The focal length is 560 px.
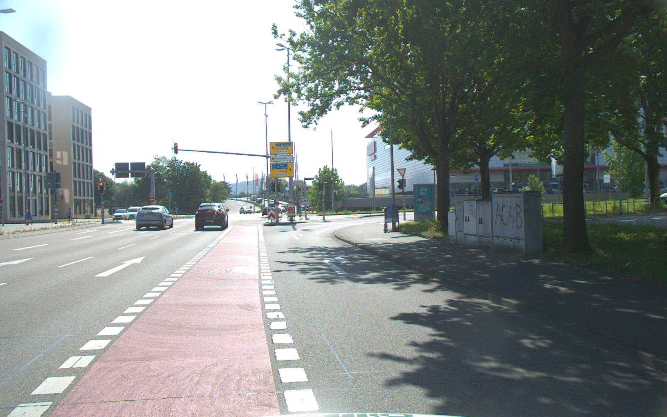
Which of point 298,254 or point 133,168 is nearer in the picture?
point 298,254

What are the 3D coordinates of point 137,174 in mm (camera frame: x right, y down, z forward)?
(-25395, -3628, 70487)

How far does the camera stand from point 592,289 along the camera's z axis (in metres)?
9.24

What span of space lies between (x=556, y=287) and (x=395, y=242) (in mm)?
11992

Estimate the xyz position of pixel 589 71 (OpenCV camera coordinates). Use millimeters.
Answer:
(6324, -3203, 14156)

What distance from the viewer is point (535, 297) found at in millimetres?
8682

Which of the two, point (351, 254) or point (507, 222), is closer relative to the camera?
point (507, 222)

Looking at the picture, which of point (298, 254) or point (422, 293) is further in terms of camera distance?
point (298, 254)

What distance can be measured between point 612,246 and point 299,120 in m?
15.2

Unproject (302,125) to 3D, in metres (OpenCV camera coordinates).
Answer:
(-1.72, -3.57, 26.52)

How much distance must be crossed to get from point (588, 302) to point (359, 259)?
8740 mm

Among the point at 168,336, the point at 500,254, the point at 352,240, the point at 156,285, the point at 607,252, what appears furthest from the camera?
the point at 352,240

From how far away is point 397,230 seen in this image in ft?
94.9

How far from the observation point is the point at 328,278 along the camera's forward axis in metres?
11.8

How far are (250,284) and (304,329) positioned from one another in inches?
166

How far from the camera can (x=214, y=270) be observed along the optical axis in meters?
13.2

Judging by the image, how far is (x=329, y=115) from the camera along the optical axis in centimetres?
2672

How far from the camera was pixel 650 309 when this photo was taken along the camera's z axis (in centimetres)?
755

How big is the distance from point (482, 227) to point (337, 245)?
657cm

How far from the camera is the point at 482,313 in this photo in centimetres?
791

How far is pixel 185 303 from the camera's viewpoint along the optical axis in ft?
28.9

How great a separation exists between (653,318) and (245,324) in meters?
5.13

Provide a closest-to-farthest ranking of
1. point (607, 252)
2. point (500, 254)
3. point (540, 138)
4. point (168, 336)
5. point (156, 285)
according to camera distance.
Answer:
point (168, 336) → point (156, 285) → point (607, 252) → point (500, 254) → point (540, 138)
